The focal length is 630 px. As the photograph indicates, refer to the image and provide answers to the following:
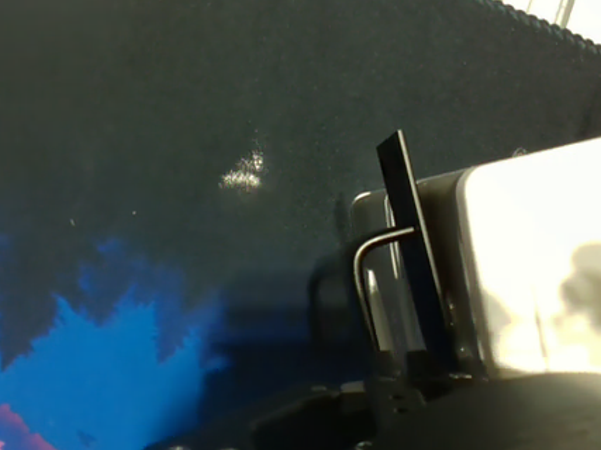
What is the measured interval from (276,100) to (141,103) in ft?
0.265

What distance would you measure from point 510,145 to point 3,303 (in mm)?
321

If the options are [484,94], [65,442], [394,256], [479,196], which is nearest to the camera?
[479,196]

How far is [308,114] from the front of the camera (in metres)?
0.389

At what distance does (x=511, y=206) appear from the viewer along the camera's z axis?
0.658 ft

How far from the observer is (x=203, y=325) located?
0.383 meters

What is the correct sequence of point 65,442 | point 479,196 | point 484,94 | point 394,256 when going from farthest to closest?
point 484,94 > point 65,442 > point 394,256 > point 479,196

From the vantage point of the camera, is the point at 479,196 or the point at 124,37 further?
the point at 124,37

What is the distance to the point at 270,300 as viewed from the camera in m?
0.387

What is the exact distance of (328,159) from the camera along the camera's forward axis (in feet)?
1.280

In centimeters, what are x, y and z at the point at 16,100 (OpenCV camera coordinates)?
(-16.6, -7.3, 37.0)

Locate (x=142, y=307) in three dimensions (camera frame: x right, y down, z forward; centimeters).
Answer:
(-9.4, 4.9, 37.9)

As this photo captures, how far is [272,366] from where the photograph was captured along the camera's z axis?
0.387 meters

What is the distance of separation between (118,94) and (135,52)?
0.027 metres

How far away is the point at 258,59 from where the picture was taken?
0.385m

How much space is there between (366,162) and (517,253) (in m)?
0.199

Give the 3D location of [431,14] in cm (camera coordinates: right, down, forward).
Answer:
(8.1, -13.1, 39.7)

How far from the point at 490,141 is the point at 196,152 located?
0.602ft

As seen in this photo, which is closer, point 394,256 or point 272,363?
point 394,256

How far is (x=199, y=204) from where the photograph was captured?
0.382 metres

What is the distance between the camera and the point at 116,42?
1.234 ft

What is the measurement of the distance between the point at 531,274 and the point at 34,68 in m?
0.303
